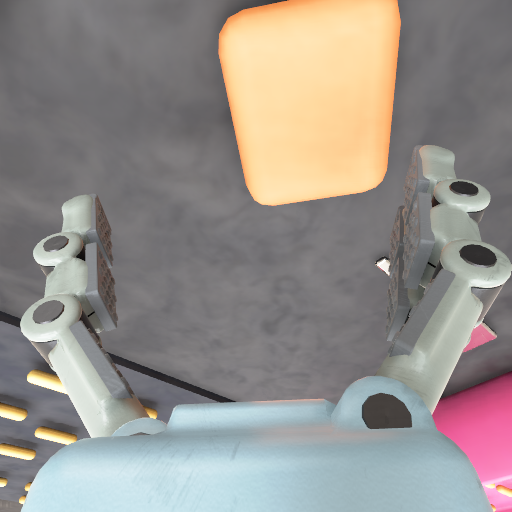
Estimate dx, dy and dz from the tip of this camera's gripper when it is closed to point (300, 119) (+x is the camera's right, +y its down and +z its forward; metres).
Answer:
(0.022, -0.042, 0.019)

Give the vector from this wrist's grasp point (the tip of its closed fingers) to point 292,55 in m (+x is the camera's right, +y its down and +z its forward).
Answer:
(0.017, -0.061, 0.002)

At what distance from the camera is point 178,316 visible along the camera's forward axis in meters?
0.303

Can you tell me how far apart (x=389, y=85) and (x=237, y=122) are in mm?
70

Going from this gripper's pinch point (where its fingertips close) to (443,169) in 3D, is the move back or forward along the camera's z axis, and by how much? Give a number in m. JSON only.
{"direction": "back", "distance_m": 0.030}

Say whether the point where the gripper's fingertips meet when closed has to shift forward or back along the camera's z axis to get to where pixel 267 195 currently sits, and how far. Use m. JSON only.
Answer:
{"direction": "forward", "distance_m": 0.048}

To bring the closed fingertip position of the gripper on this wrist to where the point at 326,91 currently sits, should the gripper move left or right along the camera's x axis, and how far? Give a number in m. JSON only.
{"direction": "right", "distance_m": 0.033}

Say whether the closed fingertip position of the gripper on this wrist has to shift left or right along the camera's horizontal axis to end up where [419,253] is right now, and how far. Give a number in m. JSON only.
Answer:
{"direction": "right", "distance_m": 0.044}

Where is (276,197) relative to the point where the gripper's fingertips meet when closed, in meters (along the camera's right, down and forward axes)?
(0.013, -0.011, 0.048)

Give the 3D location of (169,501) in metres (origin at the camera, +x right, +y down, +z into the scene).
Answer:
(-0.012, 0.033, 0.048)

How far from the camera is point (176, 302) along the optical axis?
0.953ft

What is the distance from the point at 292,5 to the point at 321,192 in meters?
0.085

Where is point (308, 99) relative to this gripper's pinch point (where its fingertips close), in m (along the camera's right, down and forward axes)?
(0.025, -0.049, 0.014)

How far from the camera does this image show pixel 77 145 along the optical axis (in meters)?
0.199

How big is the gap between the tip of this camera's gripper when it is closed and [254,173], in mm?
45

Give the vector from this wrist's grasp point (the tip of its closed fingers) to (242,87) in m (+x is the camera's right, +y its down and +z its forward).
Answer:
(-0.004, -0.053, 0.011)

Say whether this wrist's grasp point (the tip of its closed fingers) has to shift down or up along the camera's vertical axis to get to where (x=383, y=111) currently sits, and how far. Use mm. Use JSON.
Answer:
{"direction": "up", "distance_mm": 46}

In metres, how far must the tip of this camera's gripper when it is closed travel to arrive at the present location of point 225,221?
0.094

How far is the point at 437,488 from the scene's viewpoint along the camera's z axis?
4.7 cm

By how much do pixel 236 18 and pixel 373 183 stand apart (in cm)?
10.2
